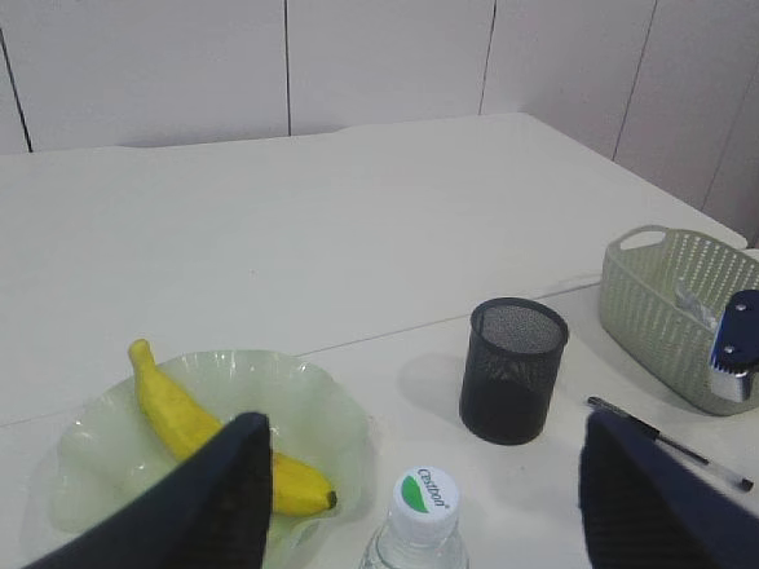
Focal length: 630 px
Prompt: To keep the bottle cap at (423, 514) from colliding with the yellow banana at (185, 427), which sideways direction in the image should it not be moved, left or right?
Options: left | right
Response: left

Prompt: Suppose someone rolled the yellow banana at (185, 427) directly at the bottle cap at (423, 514). Would it head toward the left or right of the photo?
Options: right | left
Response: right

Prompt: Suppose the pale green plate at (113, 458) gets flicked horizontally so it leaves the picture as soon as possible. Does it go left or right?
Options: right | left
Response: left

Prompt: If the gripper always grabs whichever remaining object is closest to the camera, would it grab the yellow banana at (185, 427) earlier than the bottle cap at (423, 514)?
Options: no | yes
Response: no

